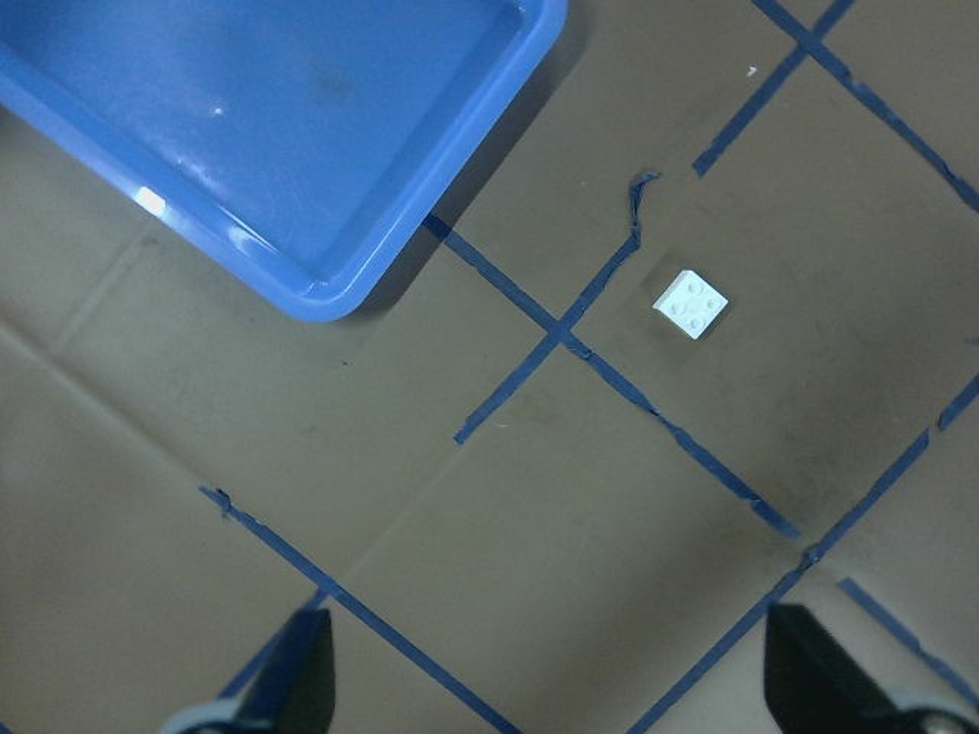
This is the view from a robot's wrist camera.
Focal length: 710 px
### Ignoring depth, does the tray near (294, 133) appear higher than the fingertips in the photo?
Yes.

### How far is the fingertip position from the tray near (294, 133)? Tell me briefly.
Measured from the fingertips, the tray near (294, 133) is 38.5 centimetres away.

